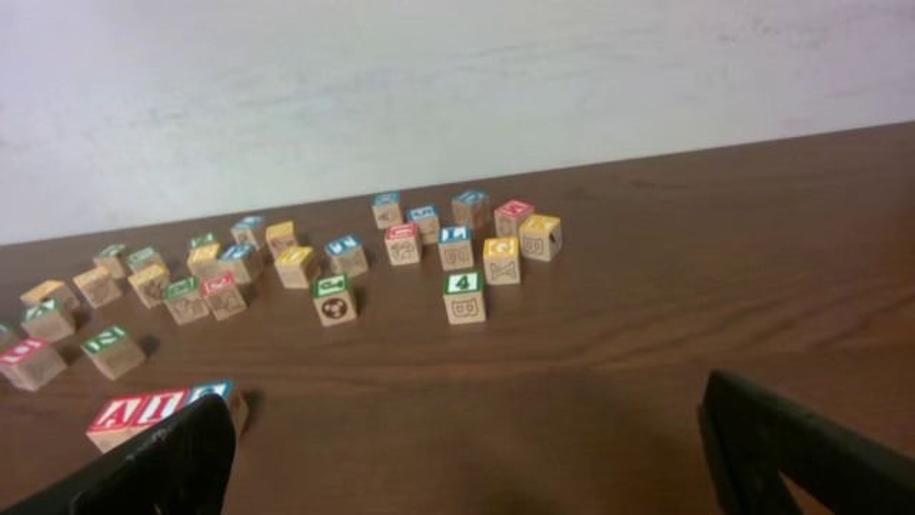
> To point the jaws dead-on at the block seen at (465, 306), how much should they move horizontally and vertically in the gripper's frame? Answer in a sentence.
In the gripper frame, pointing the fingers straight at the block seen at (465, 306) calls for a shift of 0.3 in right and 4.7 in down.
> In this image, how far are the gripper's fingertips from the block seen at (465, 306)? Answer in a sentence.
Measured from the fingertips, the block seen at (465, 306) is 10.8 in away.
